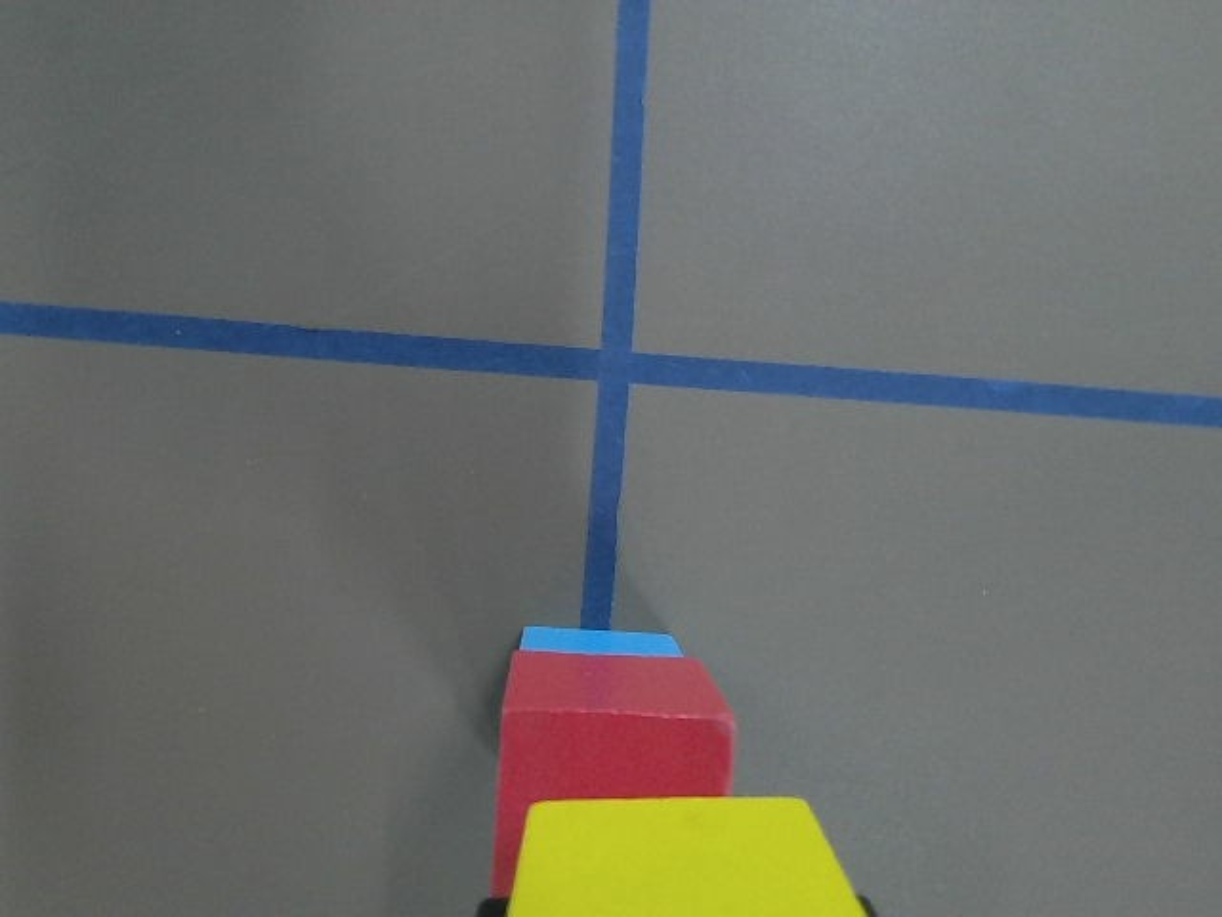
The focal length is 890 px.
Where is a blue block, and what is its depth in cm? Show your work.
Location: (537, 639)
Edge pixels: (522, 638), (678, 646)
Apparent size = √((678 − 522)² + (646 − 638)²) = 156 px
Physical size ≈ 4.9 cm
Distance from the camera = focal length × physical size ÷ apparent size = 890 × 4.9 ÷ 156 = 28.0 cm
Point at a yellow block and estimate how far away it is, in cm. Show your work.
Location: (732, 854)
Edge pixels: (522, 856), (835, 856)
Apparent size = 835 − 522 = 313 px
Physical size ≈ 5.0 cm
Distance from the camera = focal length × physical size ÷ apparent size = 890 × 5.0 ÷ 313 = 14.2 cm
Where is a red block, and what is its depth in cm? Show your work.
Location: (596, 726)
Edge pixels: (502, 772), (731, 782)
Apparent size = √((731 − 502)² + (782 − 772)²) = 229 px
Physical size ≈ 5.2 cm
Distance from the camera = focal length × physical size ÷ apparent size = 890 × 5.2 ÷ 229 = 20.2 cm
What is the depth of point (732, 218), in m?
0.284
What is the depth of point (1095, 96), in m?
0.288
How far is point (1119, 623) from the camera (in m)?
0.295
